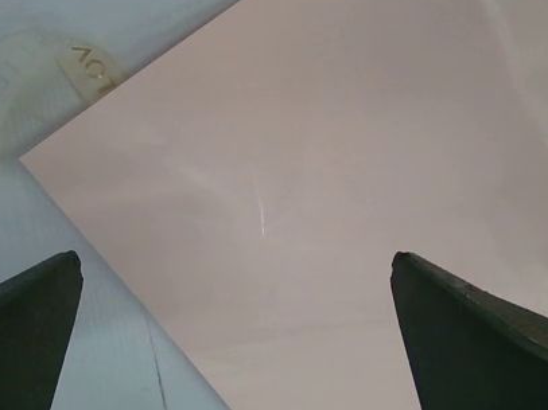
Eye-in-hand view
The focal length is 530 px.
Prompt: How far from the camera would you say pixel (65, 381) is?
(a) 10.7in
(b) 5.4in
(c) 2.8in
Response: a

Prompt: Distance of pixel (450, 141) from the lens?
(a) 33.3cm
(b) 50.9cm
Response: a

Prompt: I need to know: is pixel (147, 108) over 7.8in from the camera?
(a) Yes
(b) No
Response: a

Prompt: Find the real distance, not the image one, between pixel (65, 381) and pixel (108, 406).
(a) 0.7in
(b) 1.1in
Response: b

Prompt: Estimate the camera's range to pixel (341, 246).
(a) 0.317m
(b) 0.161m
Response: a

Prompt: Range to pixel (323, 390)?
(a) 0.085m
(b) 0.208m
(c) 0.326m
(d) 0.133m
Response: c

